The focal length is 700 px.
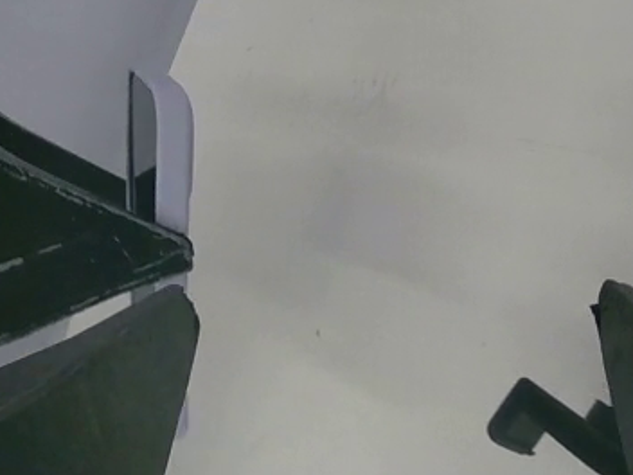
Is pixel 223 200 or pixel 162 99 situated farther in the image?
pixel 223 200

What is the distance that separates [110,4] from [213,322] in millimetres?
377

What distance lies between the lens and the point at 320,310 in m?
0.538

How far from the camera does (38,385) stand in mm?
96

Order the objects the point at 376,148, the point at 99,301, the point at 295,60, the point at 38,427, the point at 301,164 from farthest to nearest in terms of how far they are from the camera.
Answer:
the point at 295,60, the point at 301,164, the point at 376,148, the point at 99,301, the point at 38,427

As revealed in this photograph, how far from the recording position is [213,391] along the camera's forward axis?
0.583 metres

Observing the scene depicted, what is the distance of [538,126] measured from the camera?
1.528 ft

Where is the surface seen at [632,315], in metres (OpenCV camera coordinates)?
(0.057, 0.014, 0.121)

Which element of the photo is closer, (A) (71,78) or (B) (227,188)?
(B) (227,188)

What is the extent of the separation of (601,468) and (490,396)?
222 millimetres

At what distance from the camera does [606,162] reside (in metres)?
0.429

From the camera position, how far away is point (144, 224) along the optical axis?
25.9 cm

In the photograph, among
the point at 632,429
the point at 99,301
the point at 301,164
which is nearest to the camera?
the point at 632,429

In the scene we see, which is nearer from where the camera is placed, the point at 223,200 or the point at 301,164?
the point at 301,164

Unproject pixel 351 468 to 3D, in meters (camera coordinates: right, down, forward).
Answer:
(0.025, 0.158, 0.487)

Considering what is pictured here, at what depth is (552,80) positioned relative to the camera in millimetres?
467

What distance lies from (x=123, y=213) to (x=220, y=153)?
15.91 inches

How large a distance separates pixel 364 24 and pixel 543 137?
8.04 inches

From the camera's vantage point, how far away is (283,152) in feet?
1.986

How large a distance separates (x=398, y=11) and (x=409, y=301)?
0.797 feet

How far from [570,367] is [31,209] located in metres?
0.313

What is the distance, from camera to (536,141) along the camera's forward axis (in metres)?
0.463

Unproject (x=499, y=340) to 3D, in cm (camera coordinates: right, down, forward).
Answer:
(11.8, 6.7, 44.5)
